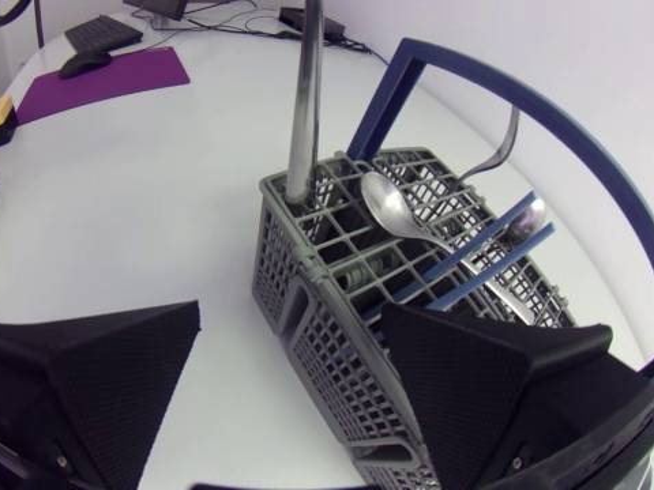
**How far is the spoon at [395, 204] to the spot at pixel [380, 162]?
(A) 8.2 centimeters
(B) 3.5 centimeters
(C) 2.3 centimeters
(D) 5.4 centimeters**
D

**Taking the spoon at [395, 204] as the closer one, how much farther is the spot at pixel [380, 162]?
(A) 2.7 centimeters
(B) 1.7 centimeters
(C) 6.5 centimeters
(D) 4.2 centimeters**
D

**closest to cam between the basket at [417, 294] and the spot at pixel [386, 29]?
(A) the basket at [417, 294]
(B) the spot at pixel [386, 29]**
A

